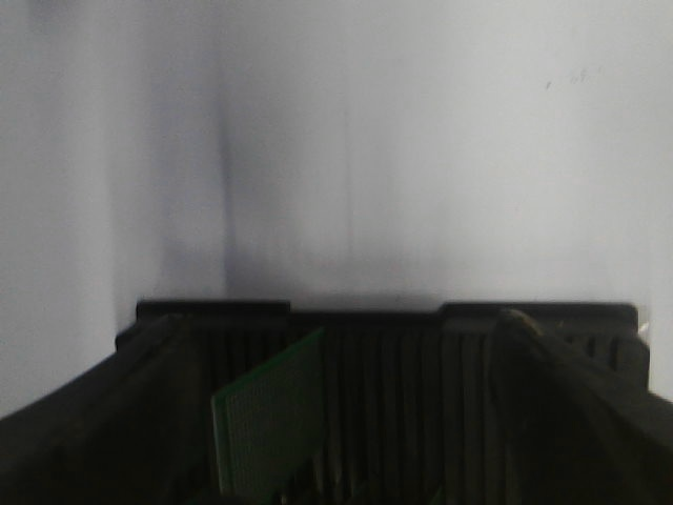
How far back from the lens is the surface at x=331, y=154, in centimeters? 28.2
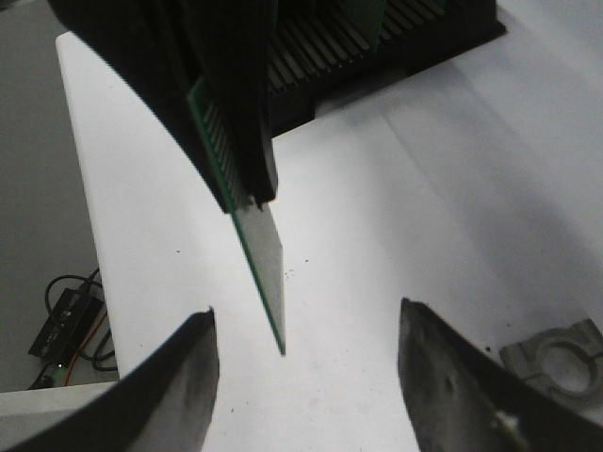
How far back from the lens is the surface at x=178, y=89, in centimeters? 12.3
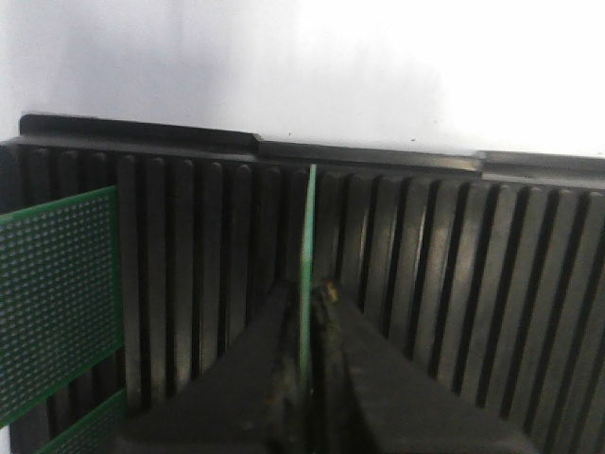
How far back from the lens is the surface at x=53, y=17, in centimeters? 17.8
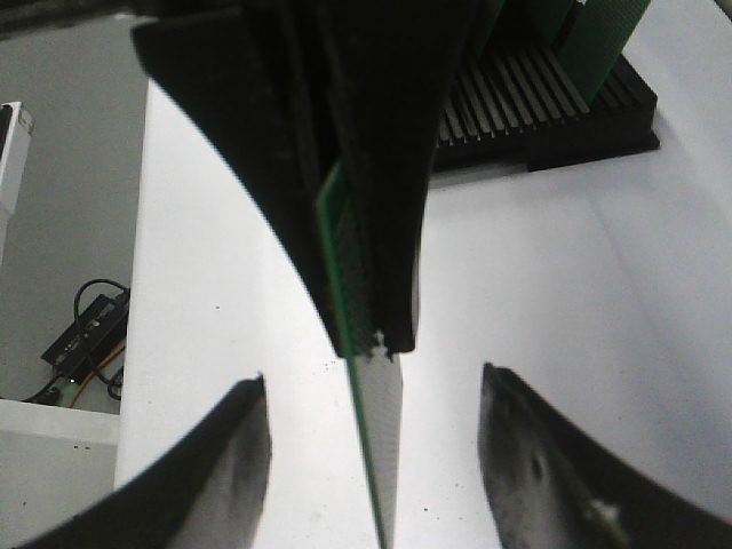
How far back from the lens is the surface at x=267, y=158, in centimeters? 9.6
